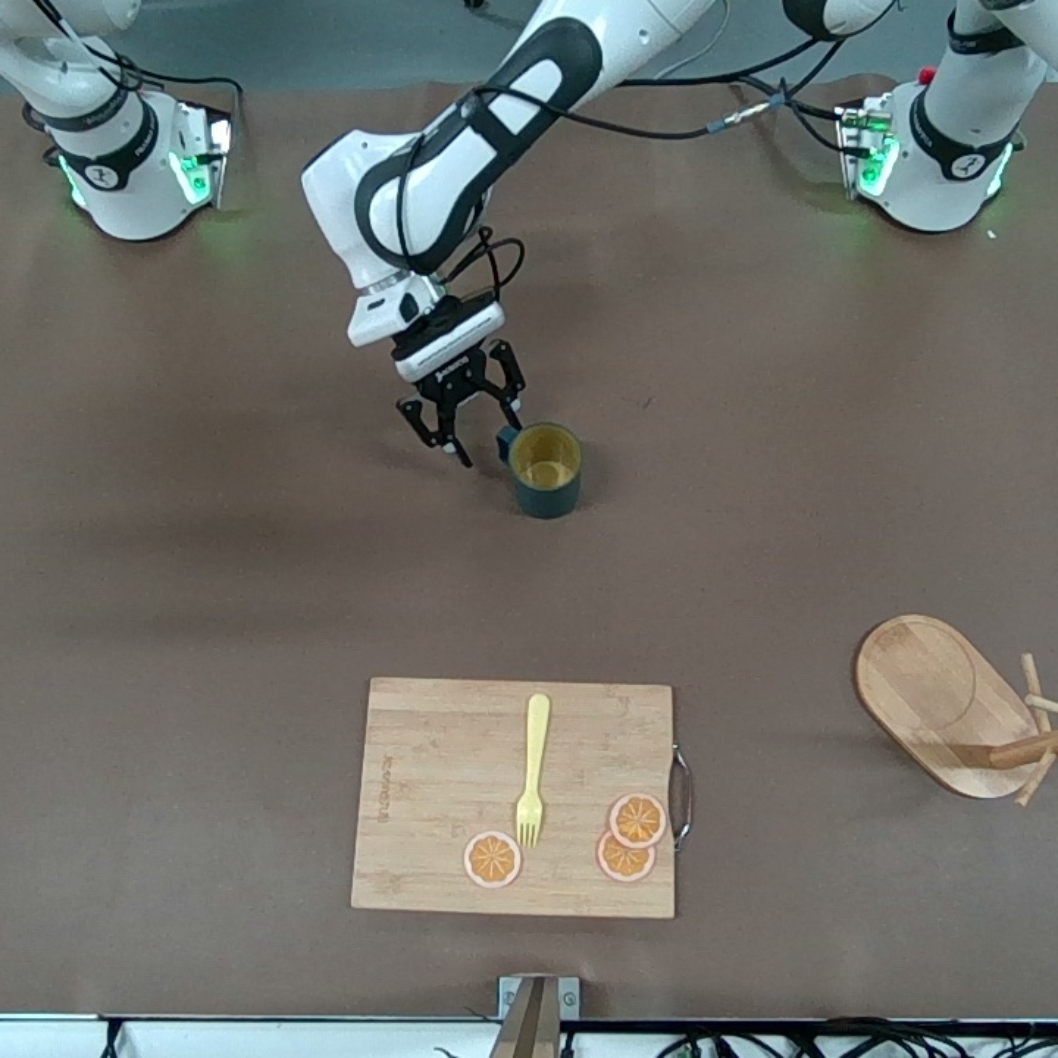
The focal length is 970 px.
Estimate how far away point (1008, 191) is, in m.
1.283
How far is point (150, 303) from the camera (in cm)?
125.9
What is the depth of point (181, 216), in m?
1.296
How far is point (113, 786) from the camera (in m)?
1.044
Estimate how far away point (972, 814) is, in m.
1.015
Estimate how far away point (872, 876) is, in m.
0.994
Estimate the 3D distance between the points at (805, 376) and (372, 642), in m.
0.620
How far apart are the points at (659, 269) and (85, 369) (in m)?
0.745
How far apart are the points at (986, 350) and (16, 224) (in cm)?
127.7
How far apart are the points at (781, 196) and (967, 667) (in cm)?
66.5
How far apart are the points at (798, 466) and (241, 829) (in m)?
0.754
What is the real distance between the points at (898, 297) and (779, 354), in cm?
17.8
